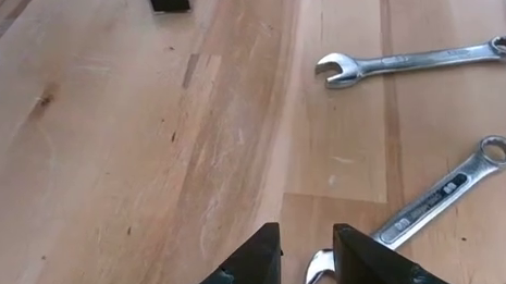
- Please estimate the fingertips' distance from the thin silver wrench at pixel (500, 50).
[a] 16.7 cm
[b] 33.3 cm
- [a] 16.7 cm
